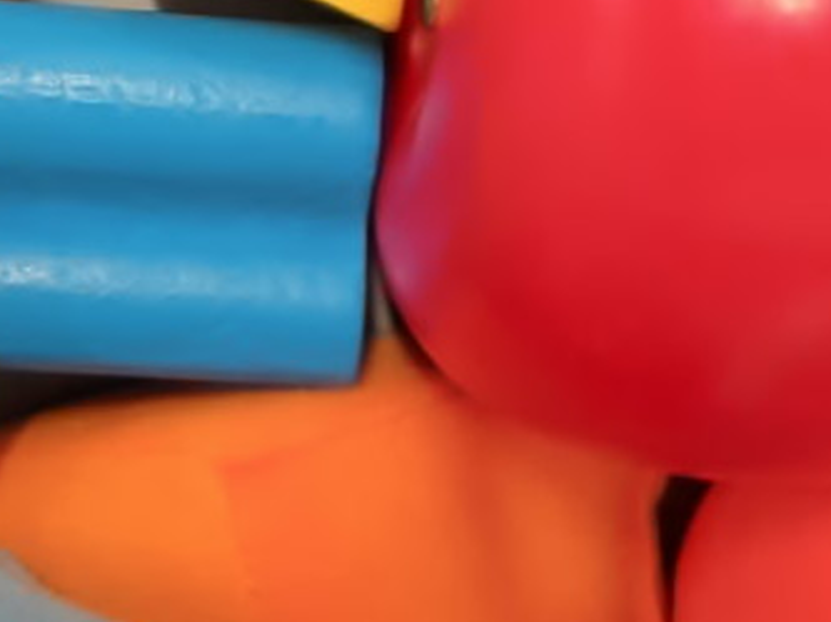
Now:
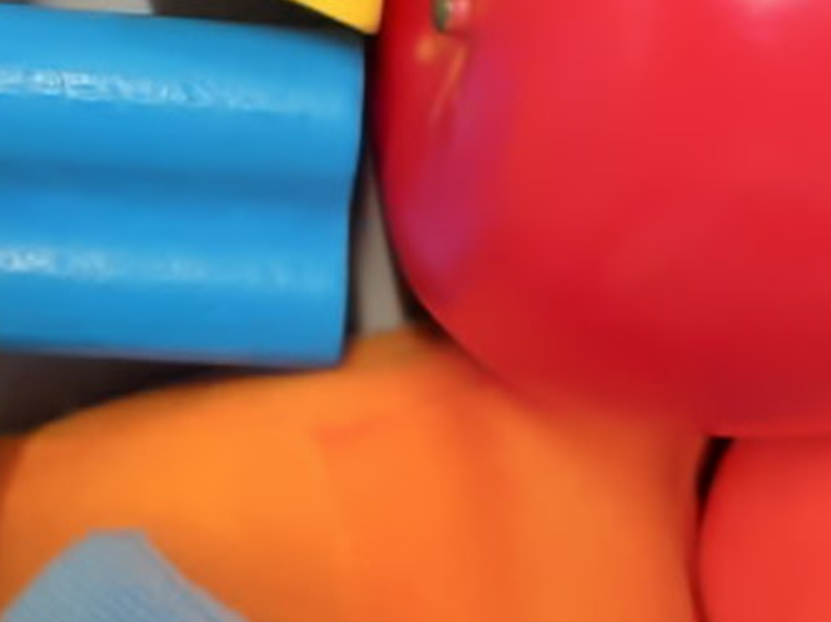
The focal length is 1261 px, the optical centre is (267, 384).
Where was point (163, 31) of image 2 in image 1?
[170, 28]
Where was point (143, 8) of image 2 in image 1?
[148, 5]
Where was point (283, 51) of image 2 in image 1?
[296, 50]
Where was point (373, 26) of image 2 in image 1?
[393, 23]
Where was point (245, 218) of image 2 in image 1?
[256, 228]
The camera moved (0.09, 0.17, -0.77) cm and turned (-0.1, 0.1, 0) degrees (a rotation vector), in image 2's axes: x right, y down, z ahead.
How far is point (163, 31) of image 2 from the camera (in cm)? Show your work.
Same point in image 1: (170, 28)
Lens distortion: small
Corrected for the turn = (170, 28) rotated by (0.1, -0.1, 0) degrees = (168, 26)
Disparity in x = 168 - 163 = 5 px, too small to triangulate
Depth ~ 13.1 cm
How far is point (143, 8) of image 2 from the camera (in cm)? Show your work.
Same point in image 1: (148, 5)
Lens distortion: small
Corrected for the turn = (148, 5) rotated by (0.1, -0.1, 0) degrees = (146, 3)
Disparity in y = 3 - 8 = -5 px, too small to triangulate
Depth ~ 15.6 cm
